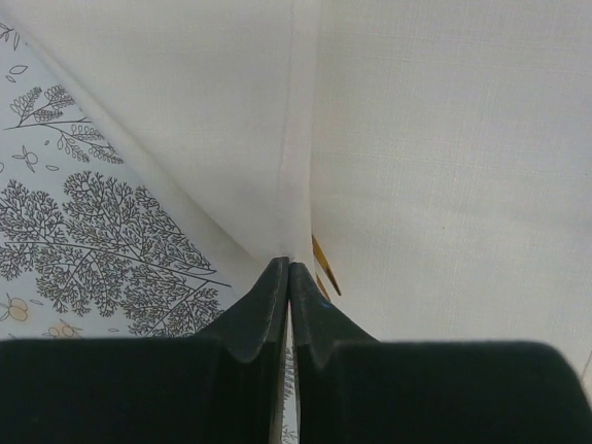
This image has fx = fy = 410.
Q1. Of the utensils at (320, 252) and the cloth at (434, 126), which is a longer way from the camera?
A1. utensils

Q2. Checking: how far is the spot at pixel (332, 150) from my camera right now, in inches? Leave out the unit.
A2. 6.6

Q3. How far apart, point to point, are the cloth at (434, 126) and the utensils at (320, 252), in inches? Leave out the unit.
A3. 2.8

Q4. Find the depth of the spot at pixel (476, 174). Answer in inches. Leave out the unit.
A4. 6.5

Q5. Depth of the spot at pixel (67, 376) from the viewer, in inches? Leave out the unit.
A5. 1.2

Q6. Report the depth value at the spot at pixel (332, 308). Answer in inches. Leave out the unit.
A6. 3.9

